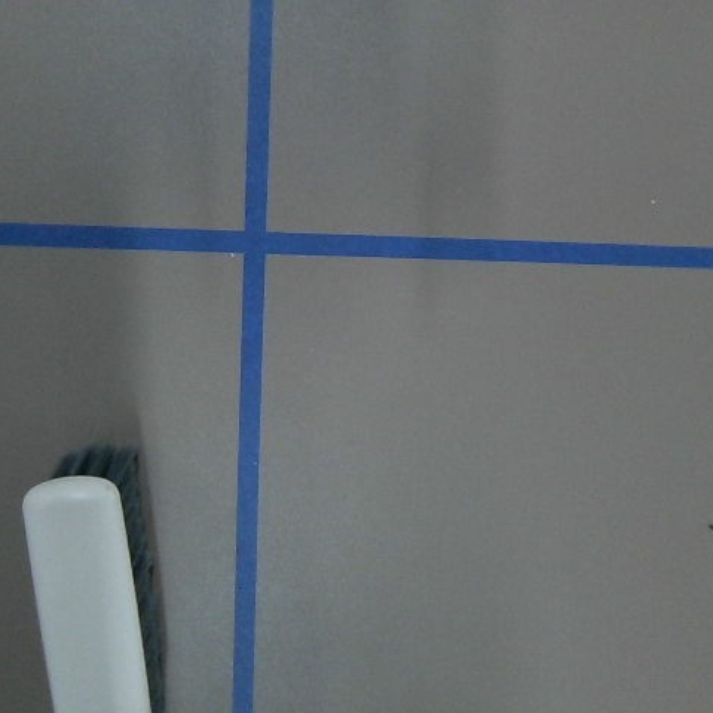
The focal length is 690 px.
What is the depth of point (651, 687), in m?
0.354
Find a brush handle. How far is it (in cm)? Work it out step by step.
Location: (77, 548)
Edges: (37, 605), (134, 590)
Span in pixels = √((134 − 37)² + (605 − 590)²) = 98 px
Actual span ≈ 3.7 cm
Distance from the camera = focal length × actual span / span in pixels = 690 × 3.7 / 98 = 26.1 cm
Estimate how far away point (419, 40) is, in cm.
31.2
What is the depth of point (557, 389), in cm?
33.4
